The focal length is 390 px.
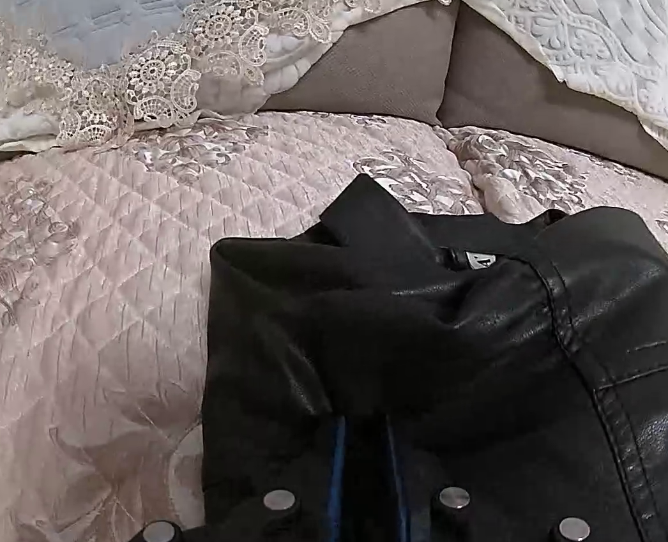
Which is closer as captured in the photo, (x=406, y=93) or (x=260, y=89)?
(x=260, y=89)

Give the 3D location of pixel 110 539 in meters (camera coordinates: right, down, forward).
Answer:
(-0.076, 0.085, 0.091)

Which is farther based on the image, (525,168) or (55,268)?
(525,168)

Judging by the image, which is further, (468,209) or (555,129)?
(555,129)

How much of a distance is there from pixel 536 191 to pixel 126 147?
363mm

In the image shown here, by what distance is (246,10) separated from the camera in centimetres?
30.0

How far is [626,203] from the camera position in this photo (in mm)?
299

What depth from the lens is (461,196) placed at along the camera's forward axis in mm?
288

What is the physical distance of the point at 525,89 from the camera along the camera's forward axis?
36.6 cm

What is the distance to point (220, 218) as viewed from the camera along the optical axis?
23.0 cm

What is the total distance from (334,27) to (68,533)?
1.309 ft

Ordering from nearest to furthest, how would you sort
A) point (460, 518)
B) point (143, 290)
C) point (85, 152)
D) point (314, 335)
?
point (460, 518) < point (314, 335) < point (143, 290) < point (85, 152)

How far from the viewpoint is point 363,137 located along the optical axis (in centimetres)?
34.5

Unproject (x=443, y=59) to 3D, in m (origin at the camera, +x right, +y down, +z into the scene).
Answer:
(0.117, -0.240, 0.382)

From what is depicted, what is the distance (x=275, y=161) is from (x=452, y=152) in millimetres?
180

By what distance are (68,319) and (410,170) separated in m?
0.259

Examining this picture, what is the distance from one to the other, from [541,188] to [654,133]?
23.9cm

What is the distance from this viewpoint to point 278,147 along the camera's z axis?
0.314 m

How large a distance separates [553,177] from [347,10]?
0.245 meters

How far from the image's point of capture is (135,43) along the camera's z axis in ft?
0.979

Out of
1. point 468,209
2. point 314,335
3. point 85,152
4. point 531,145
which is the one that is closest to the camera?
point 314,335

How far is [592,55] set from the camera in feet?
1.057

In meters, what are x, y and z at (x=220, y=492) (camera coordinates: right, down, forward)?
(-0.036, 0.066, 0.102)
